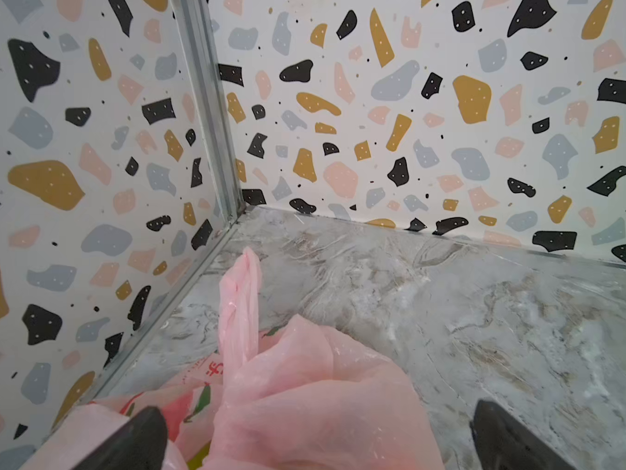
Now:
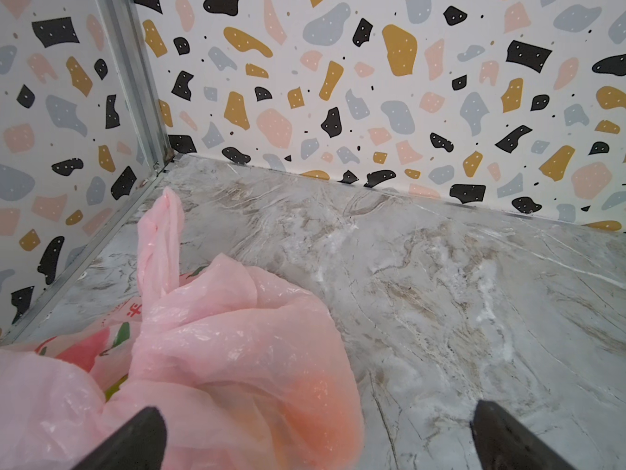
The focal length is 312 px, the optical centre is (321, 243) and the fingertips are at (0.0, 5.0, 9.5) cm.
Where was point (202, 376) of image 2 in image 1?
[282, 454]
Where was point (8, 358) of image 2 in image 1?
[105, 419]
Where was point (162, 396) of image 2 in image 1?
out of view
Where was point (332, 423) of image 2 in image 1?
out of view
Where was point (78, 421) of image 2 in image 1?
out of view
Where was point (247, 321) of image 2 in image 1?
[328, 396]
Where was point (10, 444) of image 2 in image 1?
out of view
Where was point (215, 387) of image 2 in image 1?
[294, 467]
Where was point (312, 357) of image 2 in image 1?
[397, 440]
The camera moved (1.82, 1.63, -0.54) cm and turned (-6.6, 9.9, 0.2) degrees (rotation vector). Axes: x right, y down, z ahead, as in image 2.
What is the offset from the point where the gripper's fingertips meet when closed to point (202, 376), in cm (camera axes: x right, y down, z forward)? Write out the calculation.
In image 1: (282, 454)
Lens distortion: small, but non-square pixels can throw off triangulation
Depth by eye ≈ 18.6 cm
Right of the camera ≈ -7.1 cm
Down from the camera ≈ 7.4 cm
From the fingertips = (right, down, depth) - fingertips = (-7.1, 7.4, 18.6) - (0.0, 5.0, 9.5) = (-7.1, 2.4, 9.1) cm
Between the fingers? no
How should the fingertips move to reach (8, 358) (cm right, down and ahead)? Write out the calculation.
In image 1: (105, 419)
Lens distortion: small, but non-square pixels can throw off triangulation
Depth by eye ≈ 15.9 cm
Right of the camera ≈ -16.0 cm
Down from the camera ≈ 5.5 cm
From the fingertips = (right, down, depth) - fingertips = (-16.0, 5.5, 15.9) - (0.0, 5.0, 9.5) = (-16.0, 0.5, 6.4) cm
Between the fingers? no
